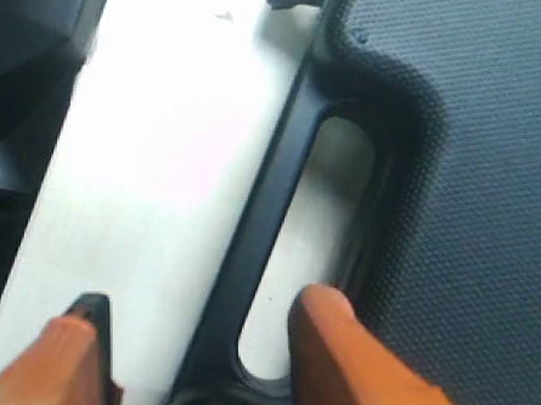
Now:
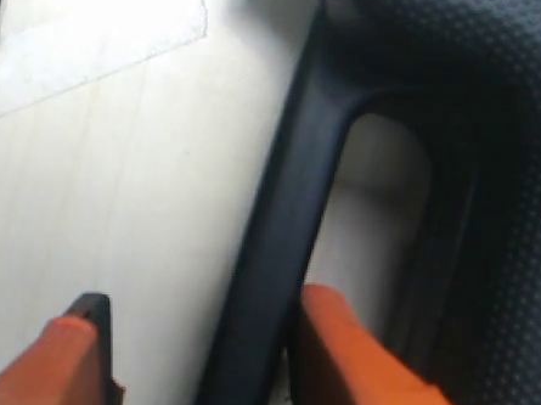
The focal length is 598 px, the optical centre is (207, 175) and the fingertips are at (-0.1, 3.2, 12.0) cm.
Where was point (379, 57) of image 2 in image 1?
[341, 82]
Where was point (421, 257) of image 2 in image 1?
[361, 211]
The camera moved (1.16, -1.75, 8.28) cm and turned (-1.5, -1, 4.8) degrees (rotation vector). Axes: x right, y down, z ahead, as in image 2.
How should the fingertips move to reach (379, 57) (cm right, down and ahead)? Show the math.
Same point in image 1: (341, 82)
Lens distortion: small
With the camera's turn undone = (341, 82) rotated by (1.5, 1, -4.8) degrees = (344, 54)
Parallax in x = 344 − 379 = -35 px
Pixels from centre = 344 − 207 = 137 px
Depth = (focal length × move right − pixels from centre × move ahead) ÷ parallax = (598 × 1.16 − 137 × 8.28) ÷ (-35) = (693.68 − 1134.36) ÷ (-35) = -440.68 ÷ (-35) = 12.6 cm
Right of the camera = (x − centre x) × depth ÷ focal length = (379 − 207) × 12.6 ÷ 598 = 3.6 cm
Down from the camera = (y − centre y) × depth ÷ focal length = (57 − 175) × 12.6 ÷ 598 = -2.5 cm
From the fingertips = (right, down, depth) − fingertips = (3.6, -2.5, 12.6) − (-0.1, 3.2, 12.0) = (3.7, -5.7, 0.6) cm
Between the fingers? no
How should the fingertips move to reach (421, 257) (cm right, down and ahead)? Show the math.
Same point in image 1: (361, 211)
Lens distortion: small
With the camera's turn undone = (361, 211) rotated by (1.5, 1, -4.8) degrees = (374, 182)
Parallax in y = 182 − 257 = -75 px
Pixels from centre = 182 − 175 = 7 px
Depth = (focal length × move down − pixels from centre × move ahead) ÷ parallax = (598 × (-1.75) − 7 × 8.28) ÷ (-75) = (-1046.5 − 57.96) ÷ (-75) = -1104.46 ÷ (-75) = 14.7 cm
Right of the camera = (x − centre x) × depth ÷ focal length = (421 − 207) × 14.7 ÷ 598 = 5.3 cm
Down from the camera = (y − centre y) × depth ÷ focal length = (257 − 175) × 14.7 ÷ 598 = 2.0 cm
From the fingertips = (right, down, depth) − fingertips = (5.3, 2.0, 14.7) − (-0.1, 3.2, 12.0) = (5.4, -1.2, 2.7) cm
Between the fingers? no
